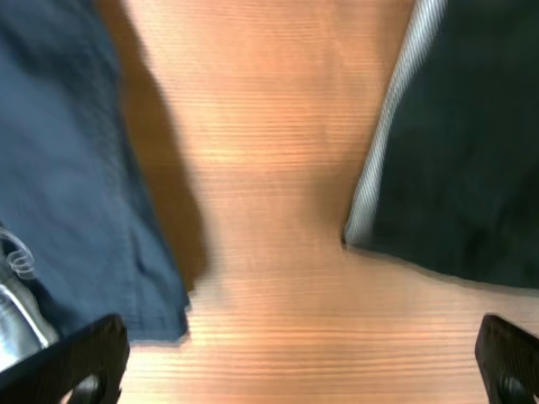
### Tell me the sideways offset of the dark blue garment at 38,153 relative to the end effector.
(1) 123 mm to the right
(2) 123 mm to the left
2

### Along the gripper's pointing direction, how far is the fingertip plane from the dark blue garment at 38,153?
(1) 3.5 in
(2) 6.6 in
1

